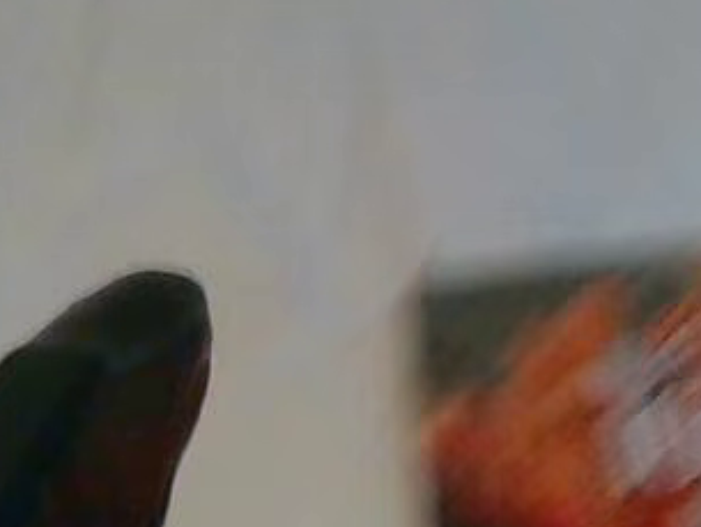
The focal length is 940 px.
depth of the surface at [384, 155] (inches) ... 14.7
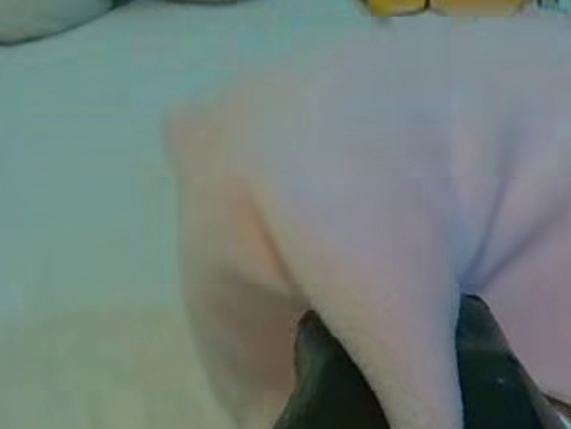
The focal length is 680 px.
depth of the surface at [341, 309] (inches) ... 2.8
